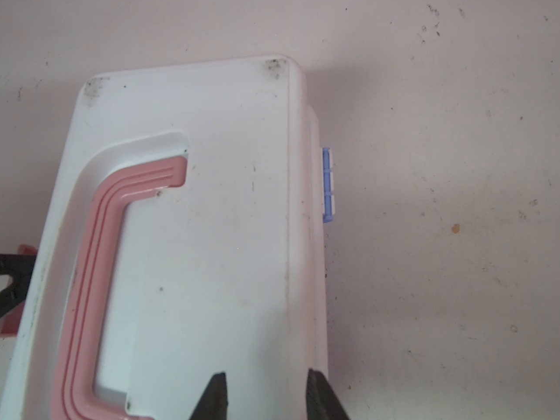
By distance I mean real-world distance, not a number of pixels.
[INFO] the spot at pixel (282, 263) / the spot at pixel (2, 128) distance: 42.3 centimeters
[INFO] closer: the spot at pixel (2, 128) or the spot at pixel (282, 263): the spot at pixel (282, 263)
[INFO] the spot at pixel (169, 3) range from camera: 38.3 centimeters
